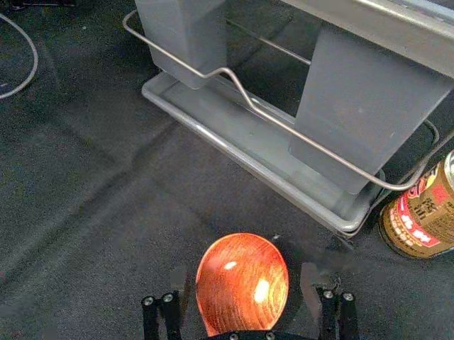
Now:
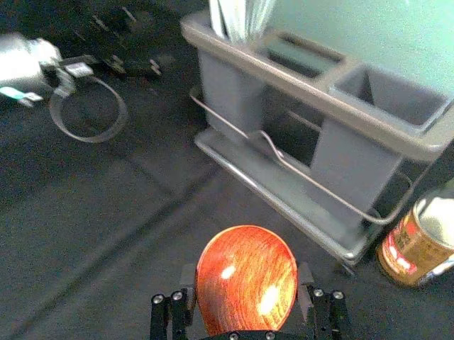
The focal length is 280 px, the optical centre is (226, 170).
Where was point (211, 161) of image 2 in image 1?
[164, 116]
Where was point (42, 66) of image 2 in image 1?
out of view
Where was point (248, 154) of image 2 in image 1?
[212, 103]
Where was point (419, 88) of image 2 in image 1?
out of view
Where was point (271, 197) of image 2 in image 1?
[245, 158]
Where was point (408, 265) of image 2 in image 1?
[427, 239]
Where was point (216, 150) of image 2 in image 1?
[169, 101]
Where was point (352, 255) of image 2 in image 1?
[352, 227]
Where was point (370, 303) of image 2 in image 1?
[374, 283]
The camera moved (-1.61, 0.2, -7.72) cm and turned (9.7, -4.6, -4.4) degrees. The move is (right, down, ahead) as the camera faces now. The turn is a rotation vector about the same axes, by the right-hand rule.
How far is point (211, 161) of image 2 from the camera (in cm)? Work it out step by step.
Match in image 1: (164, 116)
Lens distortion: small
With the camera's turn undone = (164, 116) rotated by (-9.7, 4.6, 4.4) degrees = (191, 161)
Disparity in x = 191 - 211 = -20 px
Pixels from centre = 191 - 226 = -35 px
Depth = (focal length * move right - pixels from centre * move ahead) / disparity = (280 * (-1.61) - (-35) * (-7.72)) / (-20) = (-450.8 - 270.2) / (-20) = -721 / (-20) = 36.0 cm
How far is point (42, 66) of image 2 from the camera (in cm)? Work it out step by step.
Match in image 1: out of view, so can't triangulate
Depth by eye: about 30.3 cm
